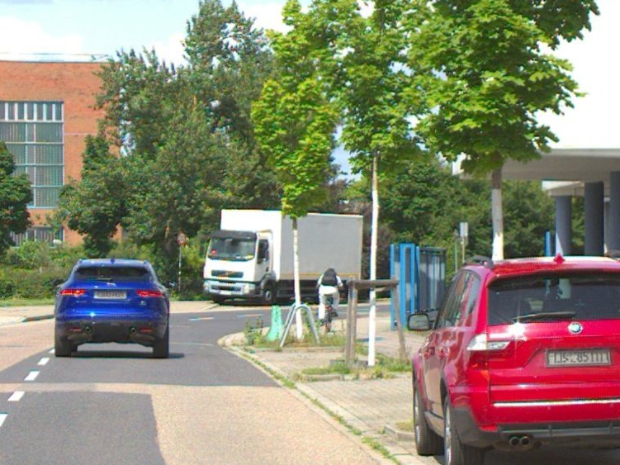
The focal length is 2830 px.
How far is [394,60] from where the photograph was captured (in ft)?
130

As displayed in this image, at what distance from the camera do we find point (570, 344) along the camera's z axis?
2061 centimetres

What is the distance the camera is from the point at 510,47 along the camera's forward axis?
25765 millimetres

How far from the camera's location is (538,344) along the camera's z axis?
70.1 ft

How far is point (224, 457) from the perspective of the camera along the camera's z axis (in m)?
24.2

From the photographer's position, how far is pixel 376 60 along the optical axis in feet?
131
